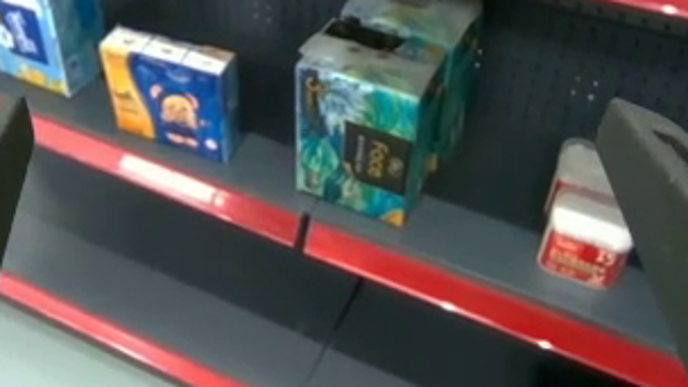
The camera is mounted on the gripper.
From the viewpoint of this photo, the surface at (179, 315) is 44 inches away.
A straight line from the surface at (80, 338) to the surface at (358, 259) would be 24 inches long.
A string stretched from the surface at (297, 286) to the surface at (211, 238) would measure 7 inches.
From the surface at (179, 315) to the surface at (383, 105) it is 22 inches.
